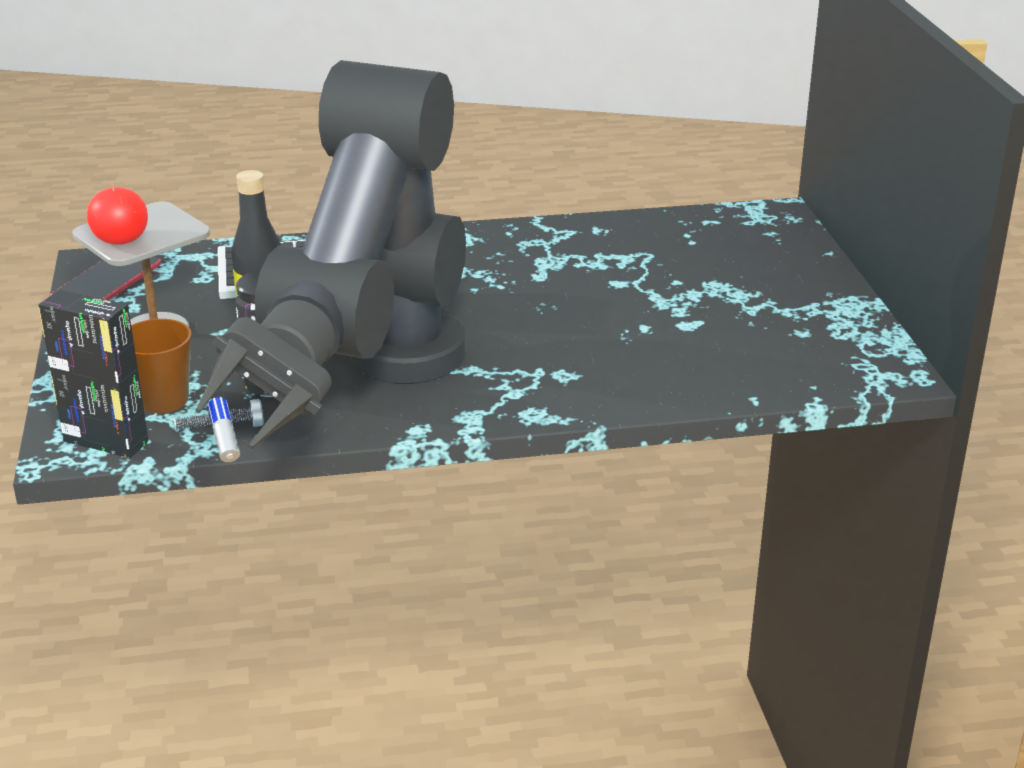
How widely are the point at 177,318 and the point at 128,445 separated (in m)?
0.301

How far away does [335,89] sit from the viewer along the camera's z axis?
1629 mm

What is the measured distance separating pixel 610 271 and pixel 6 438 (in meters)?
1.881

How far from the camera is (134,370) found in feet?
5.391

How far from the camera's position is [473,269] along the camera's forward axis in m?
2.054

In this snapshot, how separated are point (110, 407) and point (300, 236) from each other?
565 millimetres

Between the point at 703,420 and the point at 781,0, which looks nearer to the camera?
the point at 703,420

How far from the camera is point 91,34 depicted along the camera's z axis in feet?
17.366

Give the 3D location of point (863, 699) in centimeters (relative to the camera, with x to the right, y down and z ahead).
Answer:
(50.0, 44.9, 217.3)

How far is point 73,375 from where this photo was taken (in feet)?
5.381

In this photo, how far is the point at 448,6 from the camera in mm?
4998

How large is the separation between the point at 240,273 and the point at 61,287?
33.7 cm

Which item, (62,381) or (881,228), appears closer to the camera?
(62,381)

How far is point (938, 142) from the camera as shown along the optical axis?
1769 millimetres

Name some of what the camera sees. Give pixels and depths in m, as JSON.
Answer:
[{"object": "battery", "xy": [223, 429], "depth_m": 1.404}]

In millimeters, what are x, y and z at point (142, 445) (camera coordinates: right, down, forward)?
(-408, 68, 1688)

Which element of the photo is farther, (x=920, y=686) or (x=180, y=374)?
(x=920, y=686)

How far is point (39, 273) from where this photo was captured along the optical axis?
4.096 m
